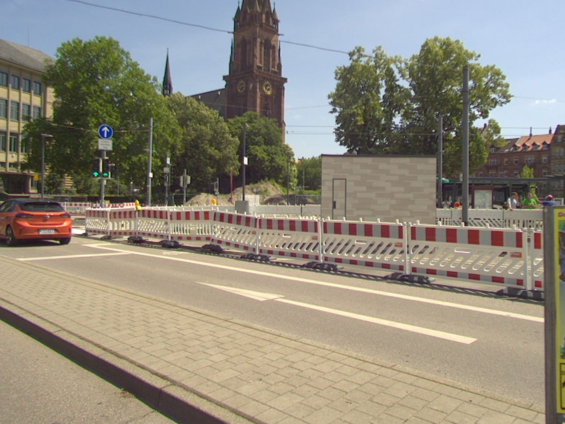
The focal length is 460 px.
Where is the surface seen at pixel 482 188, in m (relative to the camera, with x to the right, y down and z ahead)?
(13.20, -1.47, 29.47)

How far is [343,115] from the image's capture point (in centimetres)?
5206

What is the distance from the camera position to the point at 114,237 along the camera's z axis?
17.6m

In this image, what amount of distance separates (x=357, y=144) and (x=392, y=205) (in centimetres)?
4070

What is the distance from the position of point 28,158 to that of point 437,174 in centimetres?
5567

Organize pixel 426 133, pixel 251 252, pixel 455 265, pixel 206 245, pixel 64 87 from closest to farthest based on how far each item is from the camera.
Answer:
pixel 455 265 → pixel 251 252 → pixel 206 245 → pixel 426 133 → pixel 64 87

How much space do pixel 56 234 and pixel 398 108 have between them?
49.9 m

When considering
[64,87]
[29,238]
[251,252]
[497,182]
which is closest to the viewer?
[251,252]

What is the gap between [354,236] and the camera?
9656 mm

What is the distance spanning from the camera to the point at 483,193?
29723mm

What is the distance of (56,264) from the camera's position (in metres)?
10.2

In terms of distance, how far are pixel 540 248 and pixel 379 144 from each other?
5528 centimetres

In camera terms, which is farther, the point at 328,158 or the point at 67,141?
the point at 67,141

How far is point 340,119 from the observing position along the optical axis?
52.4 meters

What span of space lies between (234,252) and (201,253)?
1.45 m

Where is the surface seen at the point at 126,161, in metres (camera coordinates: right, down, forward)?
(-18.56, -5.93, 55.31)

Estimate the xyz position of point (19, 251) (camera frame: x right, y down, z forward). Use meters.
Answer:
(-7.33, 1.05, 13.22)

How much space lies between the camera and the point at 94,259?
1140 cm

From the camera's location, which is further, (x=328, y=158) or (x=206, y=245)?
(x=206, y=245)

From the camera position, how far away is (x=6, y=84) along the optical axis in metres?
65.1

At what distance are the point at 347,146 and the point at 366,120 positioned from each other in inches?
193

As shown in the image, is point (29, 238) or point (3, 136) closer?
point (29, 238)

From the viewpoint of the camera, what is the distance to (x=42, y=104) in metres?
70.2
